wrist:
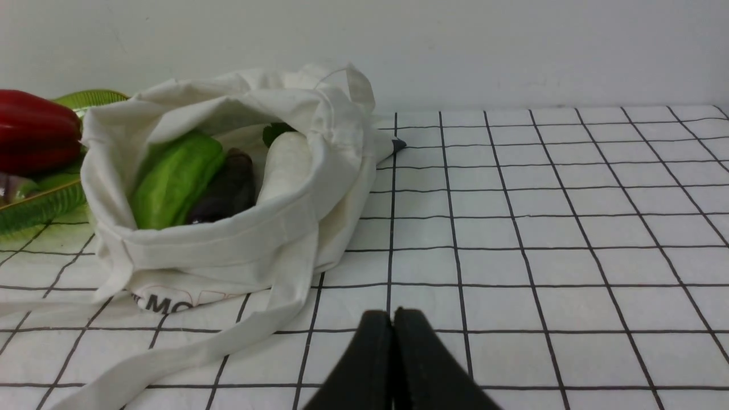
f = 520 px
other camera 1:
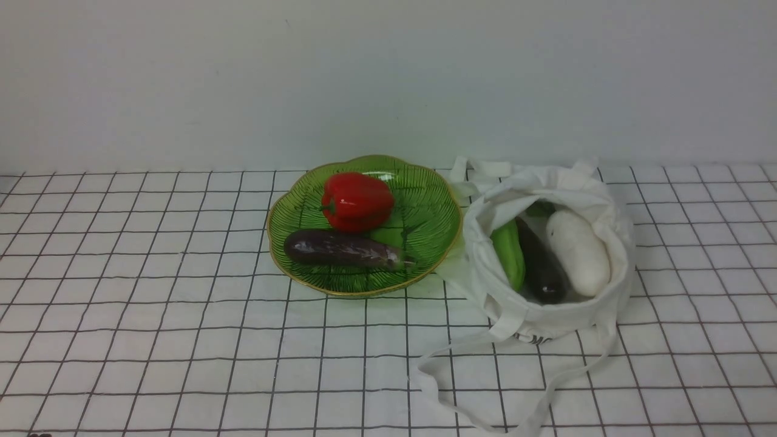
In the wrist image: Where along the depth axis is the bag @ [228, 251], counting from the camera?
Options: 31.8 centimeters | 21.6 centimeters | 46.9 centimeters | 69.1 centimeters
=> 31.8 centimeters
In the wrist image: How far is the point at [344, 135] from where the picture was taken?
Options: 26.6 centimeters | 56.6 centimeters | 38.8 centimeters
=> 38.8 centimeters
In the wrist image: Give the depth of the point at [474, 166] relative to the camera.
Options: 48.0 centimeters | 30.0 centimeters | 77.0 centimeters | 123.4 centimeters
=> 48.0 centimeters
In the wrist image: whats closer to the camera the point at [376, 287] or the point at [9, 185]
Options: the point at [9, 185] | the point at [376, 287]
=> the point at [376, 287]
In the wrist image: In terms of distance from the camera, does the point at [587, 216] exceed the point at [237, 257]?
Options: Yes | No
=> Yes
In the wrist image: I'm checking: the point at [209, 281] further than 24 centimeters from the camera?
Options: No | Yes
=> Yes
